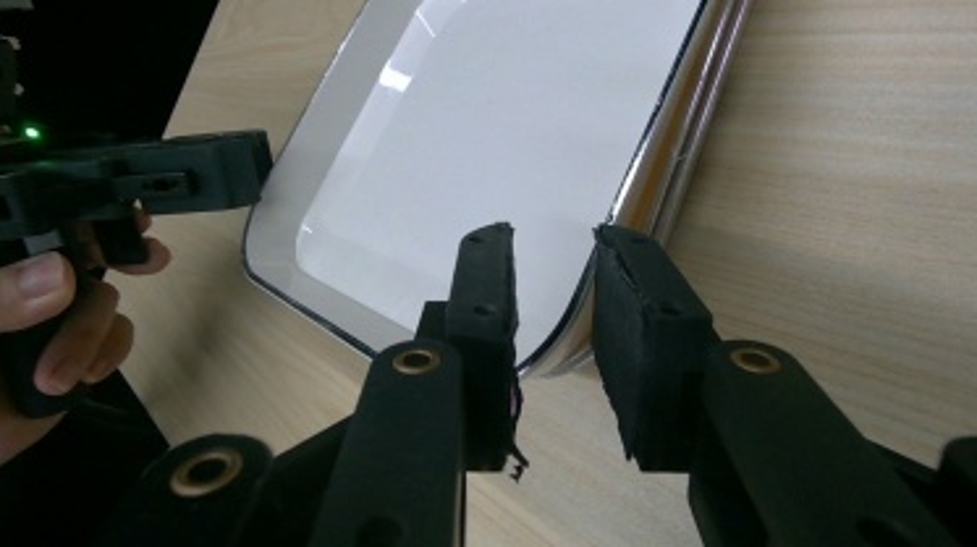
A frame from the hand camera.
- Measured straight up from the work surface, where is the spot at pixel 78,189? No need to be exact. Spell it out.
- Four inches
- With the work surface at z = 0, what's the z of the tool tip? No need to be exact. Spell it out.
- Two inches
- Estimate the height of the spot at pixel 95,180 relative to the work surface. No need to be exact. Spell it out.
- Three inches
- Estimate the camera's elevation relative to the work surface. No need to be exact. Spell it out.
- Five inches
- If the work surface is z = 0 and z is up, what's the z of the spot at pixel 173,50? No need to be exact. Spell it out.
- Zero inches
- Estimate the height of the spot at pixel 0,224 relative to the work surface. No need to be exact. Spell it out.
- Four inches
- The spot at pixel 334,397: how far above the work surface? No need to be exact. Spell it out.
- Zero inches
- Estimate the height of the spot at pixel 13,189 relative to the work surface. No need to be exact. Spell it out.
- Four inches
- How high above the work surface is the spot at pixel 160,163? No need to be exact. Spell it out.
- Three inches
